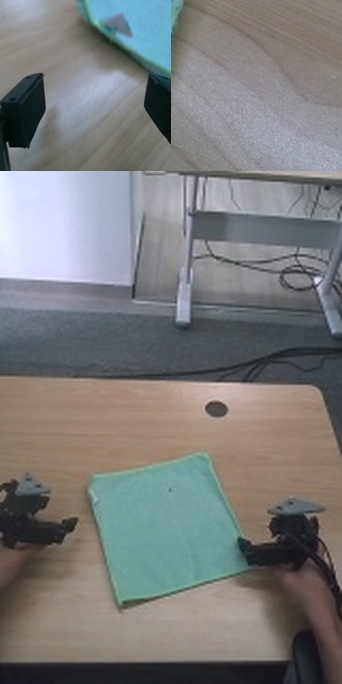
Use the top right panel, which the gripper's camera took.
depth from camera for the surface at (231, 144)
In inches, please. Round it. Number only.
4
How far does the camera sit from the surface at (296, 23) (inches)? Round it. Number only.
5
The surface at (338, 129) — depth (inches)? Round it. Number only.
4
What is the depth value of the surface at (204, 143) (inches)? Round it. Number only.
4
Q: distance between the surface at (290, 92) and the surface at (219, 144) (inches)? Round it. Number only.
1
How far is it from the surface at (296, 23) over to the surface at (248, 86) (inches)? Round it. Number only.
1
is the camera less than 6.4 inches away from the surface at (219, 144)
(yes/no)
yes
